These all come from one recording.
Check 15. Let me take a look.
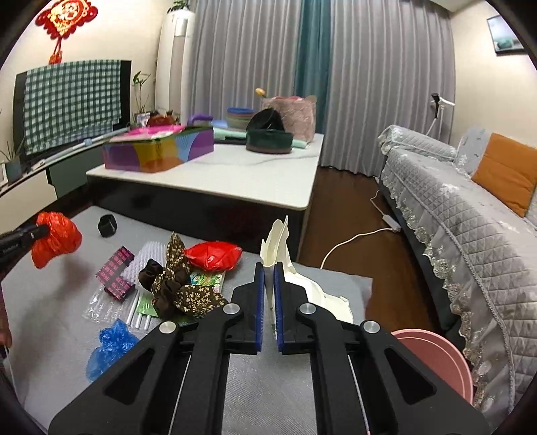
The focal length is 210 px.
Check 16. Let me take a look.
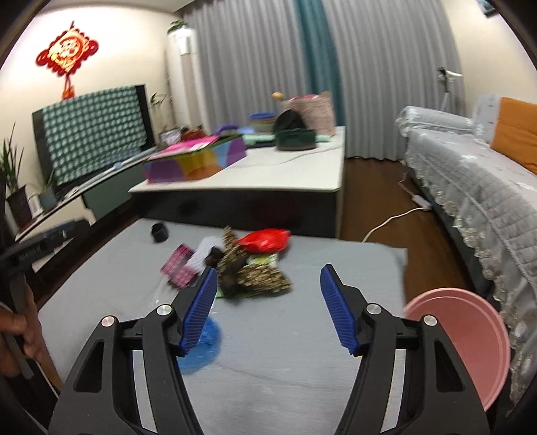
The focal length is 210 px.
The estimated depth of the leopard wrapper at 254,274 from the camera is 286 mm.
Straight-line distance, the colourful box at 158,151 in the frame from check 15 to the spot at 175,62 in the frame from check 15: 1897 mm.
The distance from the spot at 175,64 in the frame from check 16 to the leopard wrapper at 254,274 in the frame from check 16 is 2316 mm.
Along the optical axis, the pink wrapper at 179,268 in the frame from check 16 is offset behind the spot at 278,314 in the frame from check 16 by 63 mm.
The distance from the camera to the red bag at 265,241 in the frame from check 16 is 338 mm.
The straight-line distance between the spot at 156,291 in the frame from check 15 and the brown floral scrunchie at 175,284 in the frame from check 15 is 25 mm.
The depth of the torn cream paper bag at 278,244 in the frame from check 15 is 137 mm.
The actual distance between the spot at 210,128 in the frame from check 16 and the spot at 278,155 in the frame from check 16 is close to 1852 mm.
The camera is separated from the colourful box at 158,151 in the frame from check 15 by 362 mm.
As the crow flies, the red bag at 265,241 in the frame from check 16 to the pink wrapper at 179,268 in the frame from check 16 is 151 mm.
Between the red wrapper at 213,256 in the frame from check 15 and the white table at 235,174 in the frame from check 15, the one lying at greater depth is the white table.
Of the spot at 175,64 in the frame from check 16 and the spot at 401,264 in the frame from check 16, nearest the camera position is the spot at 401,264 in the frame from check 16.
